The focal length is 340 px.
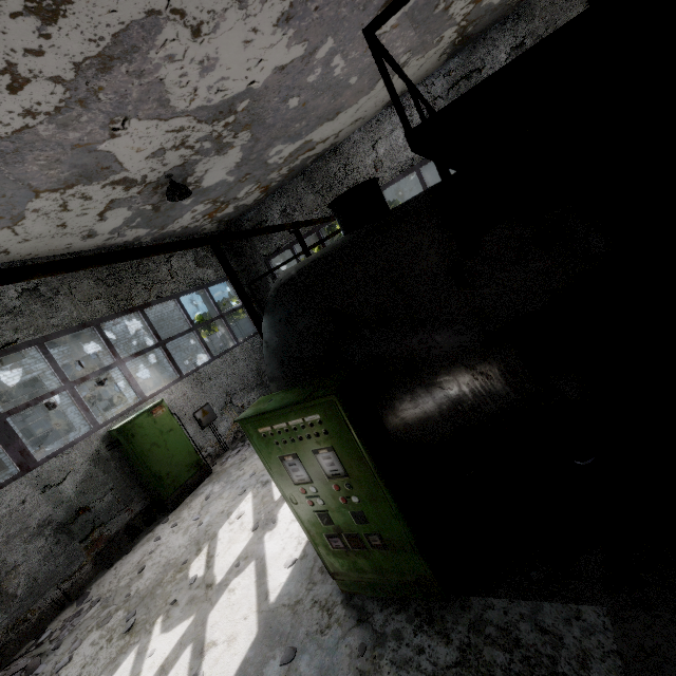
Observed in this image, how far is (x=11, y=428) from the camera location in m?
6.86

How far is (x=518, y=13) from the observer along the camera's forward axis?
318 inches

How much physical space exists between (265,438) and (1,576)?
268 inches

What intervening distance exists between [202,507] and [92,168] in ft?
23.8

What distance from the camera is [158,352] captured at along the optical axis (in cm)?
3469

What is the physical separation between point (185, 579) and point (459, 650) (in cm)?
470

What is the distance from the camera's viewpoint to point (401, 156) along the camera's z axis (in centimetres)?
1019

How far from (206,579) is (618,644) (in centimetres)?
531

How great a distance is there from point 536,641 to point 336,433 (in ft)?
7.52

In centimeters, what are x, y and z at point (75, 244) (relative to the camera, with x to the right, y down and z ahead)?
(-658, -234, 848)

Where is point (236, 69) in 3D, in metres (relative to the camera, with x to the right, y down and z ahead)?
(-1.63, -4.29, 5.39)

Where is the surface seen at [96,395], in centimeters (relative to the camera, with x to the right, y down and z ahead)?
(-2466, 588, 3453)

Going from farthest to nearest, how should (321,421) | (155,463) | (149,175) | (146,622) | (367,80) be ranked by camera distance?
1. (155,463)
2. (367,80)
3. (149,175)
4. (146,622)
5. (321,421)

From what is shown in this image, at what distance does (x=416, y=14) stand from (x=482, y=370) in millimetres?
7227

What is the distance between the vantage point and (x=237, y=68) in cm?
538

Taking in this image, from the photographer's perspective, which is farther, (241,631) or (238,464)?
(238,464)

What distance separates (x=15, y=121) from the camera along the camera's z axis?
14.3ft

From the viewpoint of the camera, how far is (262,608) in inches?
170

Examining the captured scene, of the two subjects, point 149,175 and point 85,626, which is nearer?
point 85,626

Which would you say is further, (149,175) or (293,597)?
(149,175)

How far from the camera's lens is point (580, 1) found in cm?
761

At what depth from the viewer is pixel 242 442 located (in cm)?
1062

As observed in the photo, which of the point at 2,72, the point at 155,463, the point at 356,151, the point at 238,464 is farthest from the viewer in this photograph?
the point at 356,151
